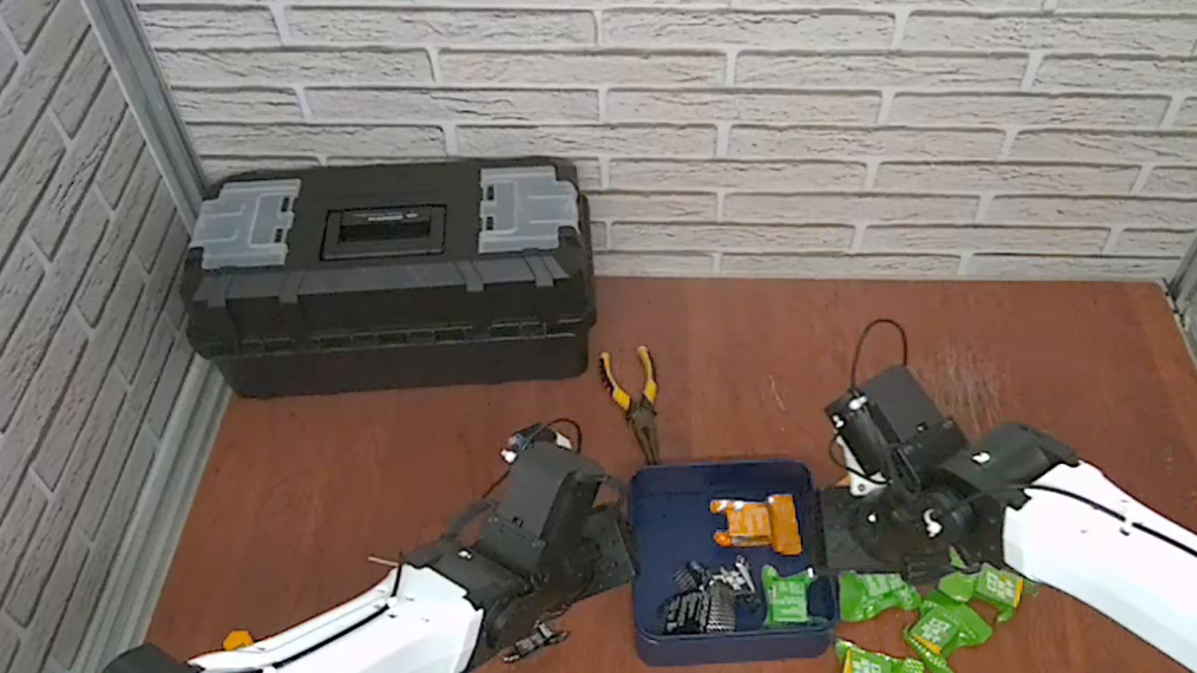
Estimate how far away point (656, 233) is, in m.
1.217
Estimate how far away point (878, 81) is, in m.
1.066
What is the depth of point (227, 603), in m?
0.959
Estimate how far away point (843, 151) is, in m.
1.134
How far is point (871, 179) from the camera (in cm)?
116.1
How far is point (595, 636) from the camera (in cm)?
94.0
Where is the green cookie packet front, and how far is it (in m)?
(940, 629), 0.927 m
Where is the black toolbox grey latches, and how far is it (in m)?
(414, 272), 0.999 m
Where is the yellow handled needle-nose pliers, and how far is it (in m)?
(642, 409), 1.103 m
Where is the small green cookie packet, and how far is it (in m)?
(789, 596), 0.942 m
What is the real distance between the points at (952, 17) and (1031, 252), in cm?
36.0
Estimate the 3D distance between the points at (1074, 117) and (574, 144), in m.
0.548
